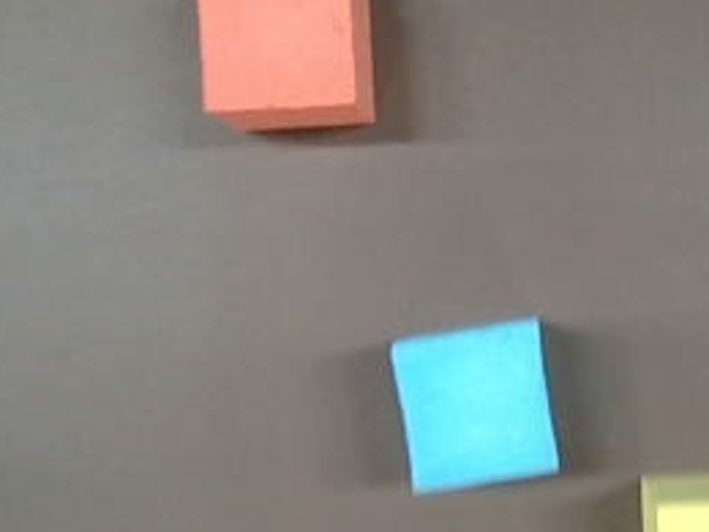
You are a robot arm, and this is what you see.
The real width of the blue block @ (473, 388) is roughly 57 millimetres.
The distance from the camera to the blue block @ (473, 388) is 422 millimetres.
